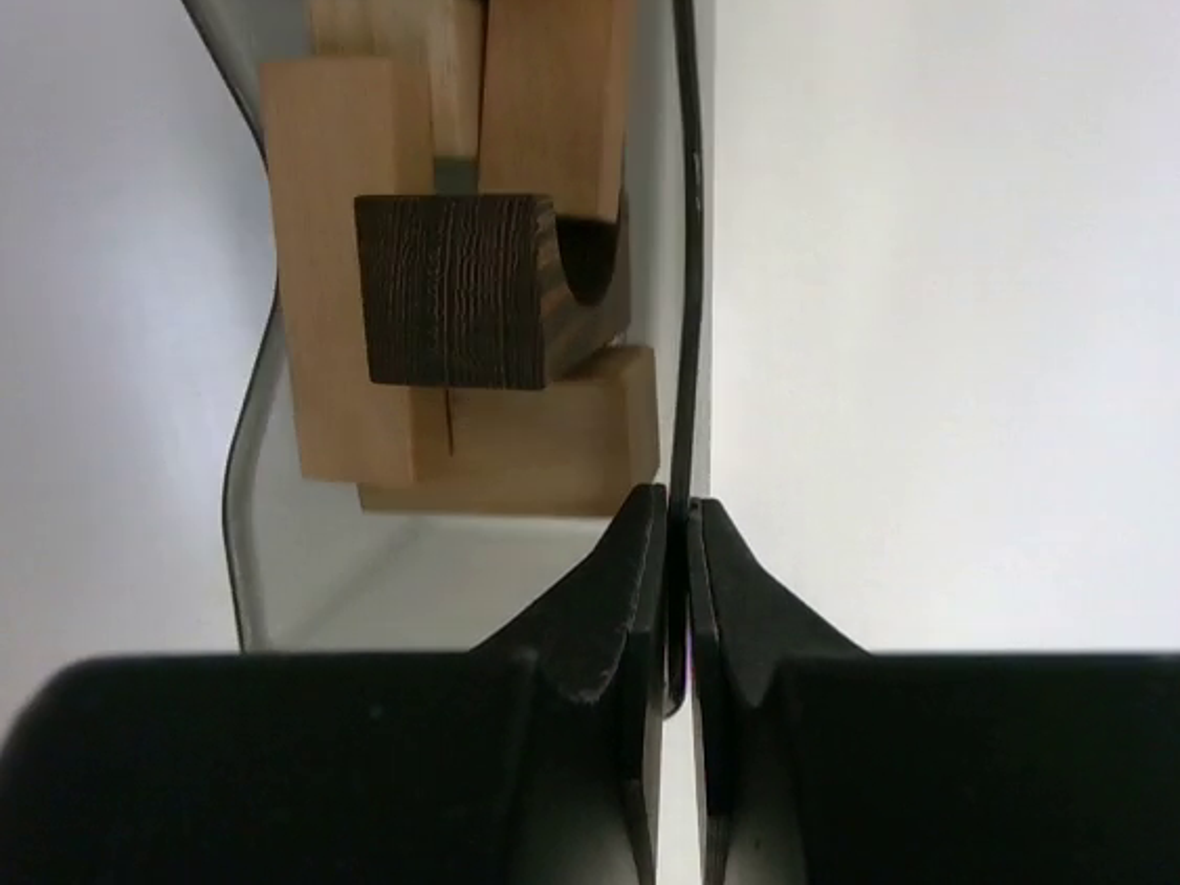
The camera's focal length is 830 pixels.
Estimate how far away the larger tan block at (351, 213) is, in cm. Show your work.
Physical span ~ 6.3 cm
Endpoints: (342, 59), (368, 480)
Span in pixels = sqrt((368 - 342)**2 + (480 - 59)**2) = 422 px
Depth = focal length * physical span / span in pixels = 830 * 6.3 / 422 = 12.4 cm
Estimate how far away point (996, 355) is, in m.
0.26
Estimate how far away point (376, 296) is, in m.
0.12
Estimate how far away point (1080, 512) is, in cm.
28.7
